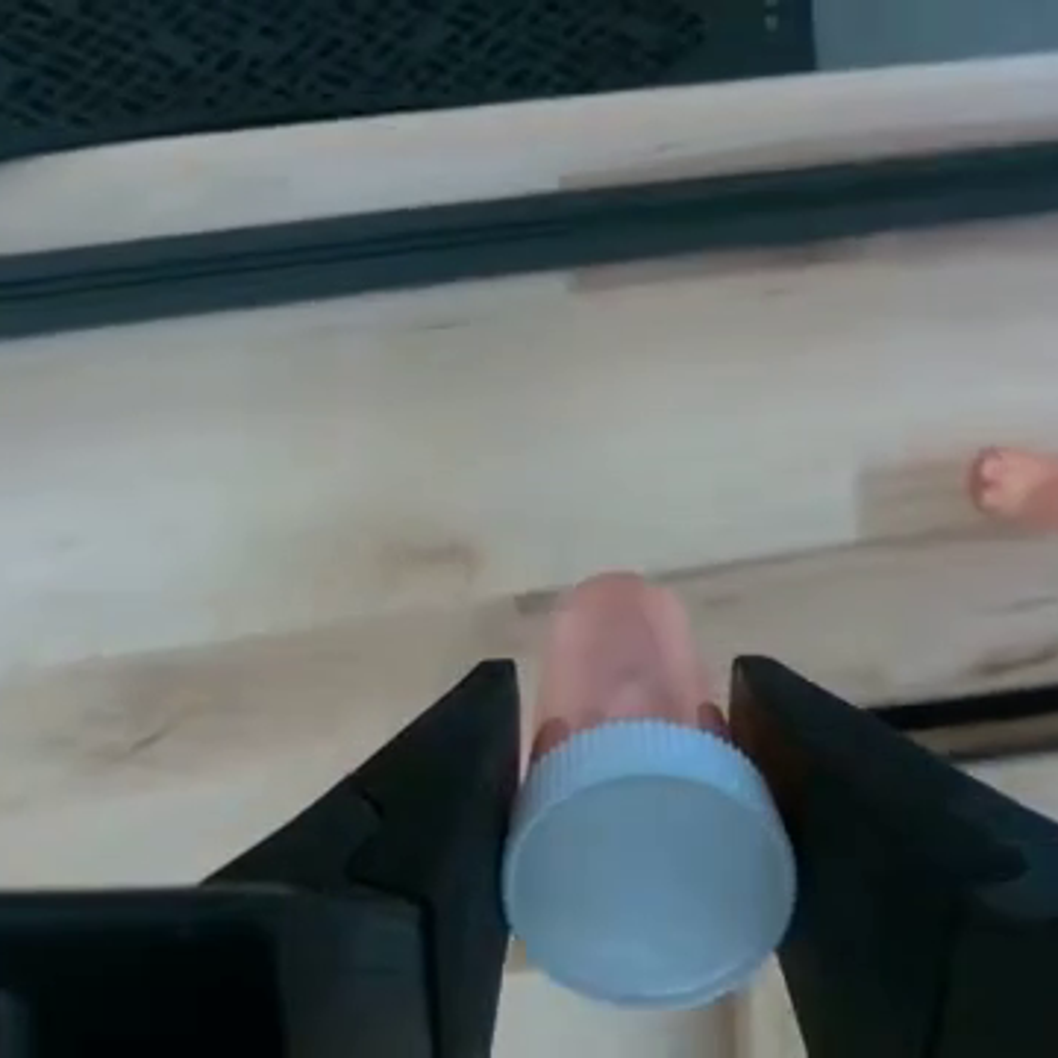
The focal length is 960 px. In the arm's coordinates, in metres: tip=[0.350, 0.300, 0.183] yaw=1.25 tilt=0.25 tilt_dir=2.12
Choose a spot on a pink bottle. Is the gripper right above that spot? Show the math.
Pink bottle: pixel (621, 677)
Spot straight below the gripper: (623, 704)
Gap right in the picture ≈ -0.003 m
Gap up in the picture ≈ 0.006 m
Picture right, in the arm's axes = (cos(yaw), sin(yaw)) = (cos(1.25), sin(1.25)) = (0.315, 0.949)
Picture up, in the arm's axes = (-sin(yaw), cos(yaw)) = (-0.949, 0.315)
Move = gap right · picture right + gap up · picture up = -0.003 · (0.315, 0.949) + 0.006 · (-0.949, 0.315) = (-0.007, -0.001) m
New position = tip + move = (0.350, 0.300) + (-0.007, -0.001) = (0.343, 0.299) m
Length of the move = √((-0.007)² + (-0.001)²) = 0.007 m
Lined up (within 0.02 m)? 0.007 < 0.02, so yes
